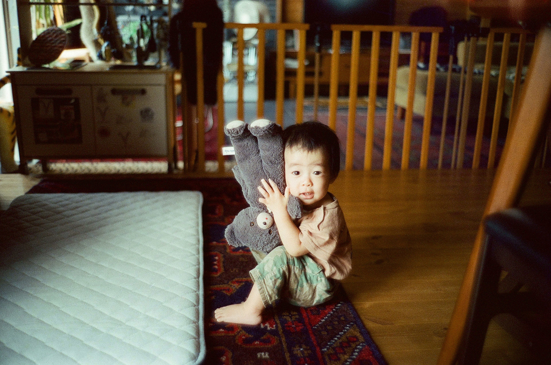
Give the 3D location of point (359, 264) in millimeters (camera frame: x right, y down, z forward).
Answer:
(277, 271, 1489)

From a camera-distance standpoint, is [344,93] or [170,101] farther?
[344,93]

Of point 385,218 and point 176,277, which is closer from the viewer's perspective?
point 176,277

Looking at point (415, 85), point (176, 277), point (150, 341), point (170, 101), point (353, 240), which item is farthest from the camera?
point (415, 85)

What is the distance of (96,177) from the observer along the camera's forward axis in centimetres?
234

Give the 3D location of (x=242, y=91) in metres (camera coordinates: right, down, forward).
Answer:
(-0.18, -0.49, 2.41)

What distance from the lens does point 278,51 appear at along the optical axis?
2389mm

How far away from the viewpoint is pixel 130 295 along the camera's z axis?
1.21 m

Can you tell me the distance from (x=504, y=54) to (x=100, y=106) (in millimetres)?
2189

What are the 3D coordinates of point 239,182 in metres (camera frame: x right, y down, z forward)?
(-0.10, 0.00, 1.25)

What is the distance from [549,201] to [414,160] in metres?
0.89

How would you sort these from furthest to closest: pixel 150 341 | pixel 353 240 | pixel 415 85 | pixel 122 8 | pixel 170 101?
pixel 122 8 → pixel 415 85 → pixel 170 101 → pixel 353 240 → pixel 150 341

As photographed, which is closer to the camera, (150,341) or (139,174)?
(150,341)

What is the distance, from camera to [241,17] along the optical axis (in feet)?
17.7

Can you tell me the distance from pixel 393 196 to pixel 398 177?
34cm

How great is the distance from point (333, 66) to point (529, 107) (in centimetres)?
186

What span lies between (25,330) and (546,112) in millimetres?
1154

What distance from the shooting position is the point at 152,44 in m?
2.46

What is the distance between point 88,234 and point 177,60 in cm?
121

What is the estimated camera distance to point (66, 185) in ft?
7.26

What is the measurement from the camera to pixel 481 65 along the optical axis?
3906 mm

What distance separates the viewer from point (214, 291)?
1294 mm

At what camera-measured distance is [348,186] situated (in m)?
2.29
